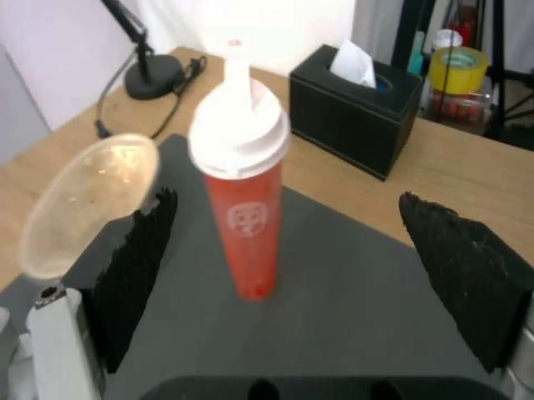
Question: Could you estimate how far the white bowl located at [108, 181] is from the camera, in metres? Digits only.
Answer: 0.420

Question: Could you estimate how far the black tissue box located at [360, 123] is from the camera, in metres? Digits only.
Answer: 0.435

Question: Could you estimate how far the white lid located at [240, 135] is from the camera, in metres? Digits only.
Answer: 0.210

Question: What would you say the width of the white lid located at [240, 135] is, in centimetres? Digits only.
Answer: 8.0

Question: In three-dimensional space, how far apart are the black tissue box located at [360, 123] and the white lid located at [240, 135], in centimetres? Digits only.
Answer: 28.8

